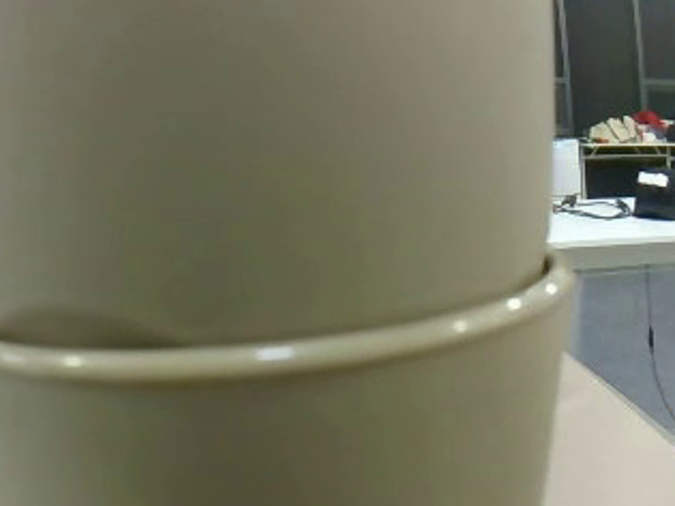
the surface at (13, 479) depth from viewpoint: 0.068 metres
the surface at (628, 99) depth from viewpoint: 6.332 metres
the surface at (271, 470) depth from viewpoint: 0.062 metres
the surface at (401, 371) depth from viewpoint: 0.062 metres
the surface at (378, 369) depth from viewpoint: 0.061 metres
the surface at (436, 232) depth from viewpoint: 0.063 metres
